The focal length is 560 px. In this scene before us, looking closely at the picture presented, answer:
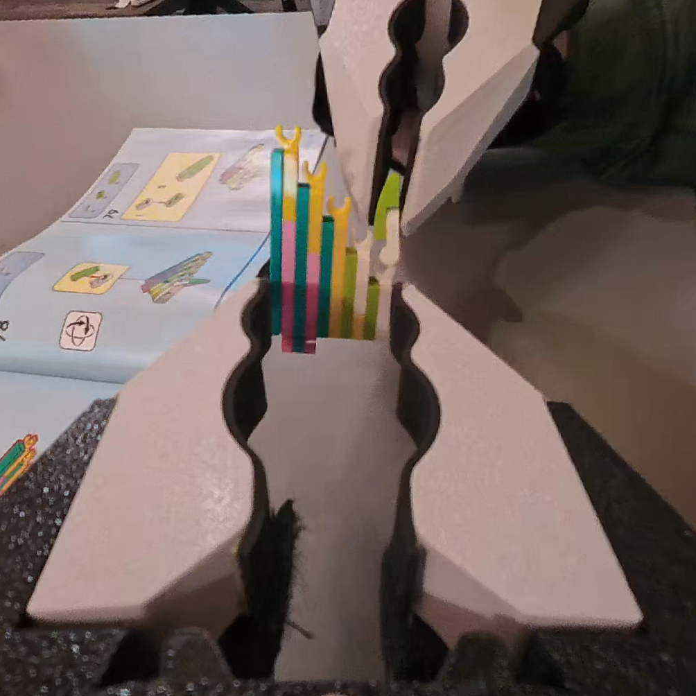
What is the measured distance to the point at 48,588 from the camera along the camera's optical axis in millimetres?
64

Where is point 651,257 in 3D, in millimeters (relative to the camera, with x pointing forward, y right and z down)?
(236, 125, -38)

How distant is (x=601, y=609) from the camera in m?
0.065

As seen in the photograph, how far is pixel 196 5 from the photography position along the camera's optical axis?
2007 mm

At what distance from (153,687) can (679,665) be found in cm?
5.4

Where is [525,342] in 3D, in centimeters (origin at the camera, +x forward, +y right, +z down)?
(21.3, 6.6, -0.2)

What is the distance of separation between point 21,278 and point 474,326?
195 millimetres

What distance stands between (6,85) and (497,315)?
1.375ft

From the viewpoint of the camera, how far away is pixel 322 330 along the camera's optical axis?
146 millimetres

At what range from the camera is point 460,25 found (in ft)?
0.554

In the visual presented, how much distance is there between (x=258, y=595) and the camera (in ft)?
0.534

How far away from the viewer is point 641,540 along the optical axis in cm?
7.3

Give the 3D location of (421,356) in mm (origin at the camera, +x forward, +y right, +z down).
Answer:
(106, 14, 2)

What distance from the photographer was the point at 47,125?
366 millimetres

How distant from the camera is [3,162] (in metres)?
0.340
